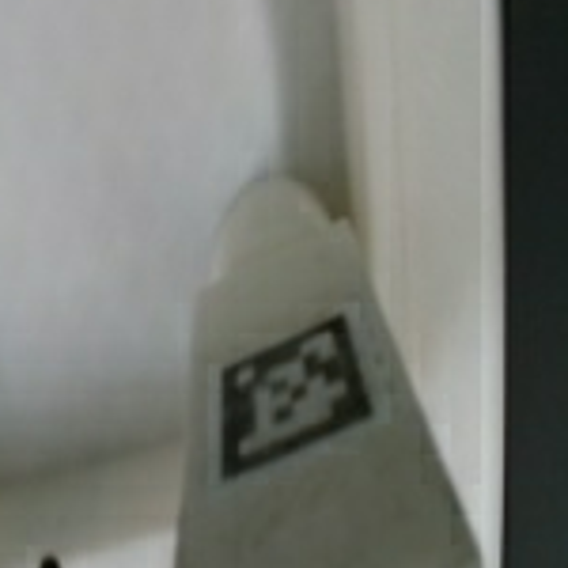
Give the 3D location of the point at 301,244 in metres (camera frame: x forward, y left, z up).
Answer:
(0.113, -0.003, 0.004)

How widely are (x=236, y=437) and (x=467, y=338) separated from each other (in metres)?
0.067

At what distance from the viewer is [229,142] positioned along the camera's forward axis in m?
0.140

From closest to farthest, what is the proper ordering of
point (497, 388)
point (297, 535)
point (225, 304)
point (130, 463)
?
point (297, 535) < point (225, 304) < point (497, 388) < point (130, 463)

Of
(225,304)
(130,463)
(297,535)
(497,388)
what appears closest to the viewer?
(297,535)

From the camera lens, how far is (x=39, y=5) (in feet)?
0.429

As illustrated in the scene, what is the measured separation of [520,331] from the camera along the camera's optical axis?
0.160 m

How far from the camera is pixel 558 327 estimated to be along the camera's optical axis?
6.33 inches

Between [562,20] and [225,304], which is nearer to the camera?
[225,304]

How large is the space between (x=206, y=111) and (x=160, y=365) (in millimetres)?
38

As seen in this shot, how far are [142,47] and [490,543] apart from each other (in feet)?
0.332

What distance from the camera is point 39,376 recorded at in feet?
0.483

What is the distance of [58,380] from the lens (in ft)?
0.485

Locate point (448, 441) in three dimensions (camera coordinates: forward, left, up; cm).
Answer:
(13.1, -3.6, -1.9)

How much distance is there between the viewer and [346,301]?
94 mm

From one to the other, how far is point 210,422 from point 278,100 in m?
0.068

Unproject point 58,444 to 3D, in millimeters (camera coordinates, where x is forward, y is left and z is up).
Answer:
(151, 57, -23)

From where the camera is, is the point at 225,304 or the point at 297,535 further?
the point at 225,304

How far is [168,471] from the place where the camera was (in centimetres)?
14.6

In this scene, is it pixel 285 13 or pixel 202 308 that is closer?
pixel 202 308

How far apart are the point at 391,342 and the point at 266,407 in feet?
0.059

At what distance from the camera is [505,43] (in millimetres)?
145

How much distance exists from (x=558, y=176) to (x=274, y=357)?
0.098 meters
